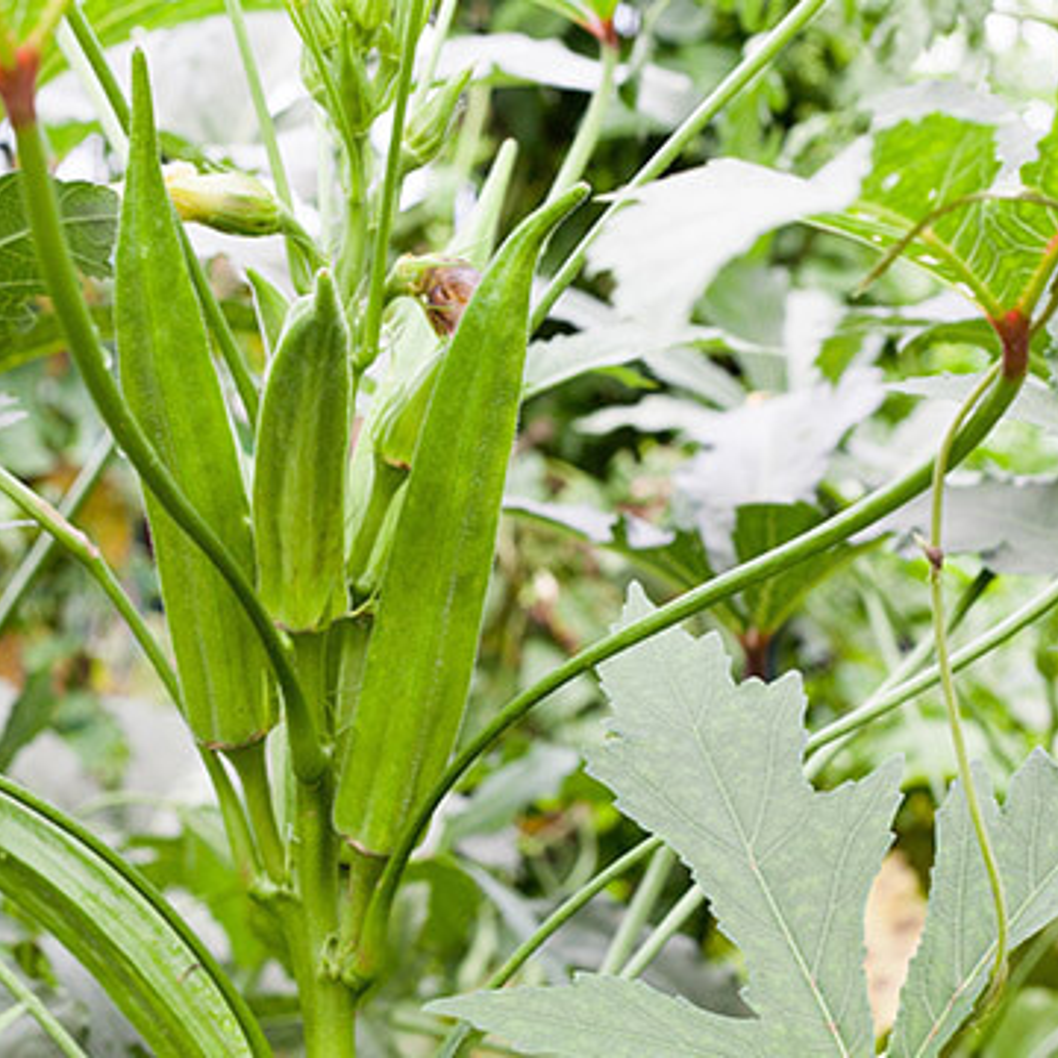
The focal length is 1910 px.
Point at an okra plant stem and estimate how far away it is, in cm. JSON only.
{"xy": [706, 601], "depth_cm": 39.6}
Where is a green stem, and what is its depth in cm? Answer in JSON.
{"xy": [139, 445], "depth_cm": 35.5}
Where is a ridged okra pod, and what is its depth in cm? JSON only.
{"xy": [186, 445], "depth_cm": 43.5}
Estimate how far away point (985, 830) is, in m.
0.425
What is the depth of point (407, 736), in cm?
43.3
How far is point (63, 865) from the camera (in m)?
0.457
